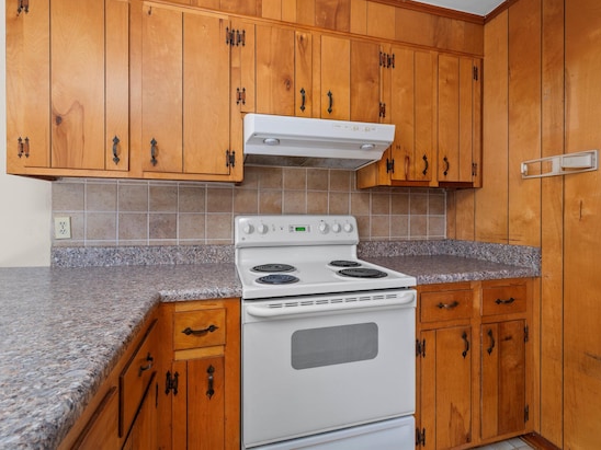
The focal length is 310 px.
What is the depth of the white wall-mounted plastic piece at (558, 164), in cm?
149.6
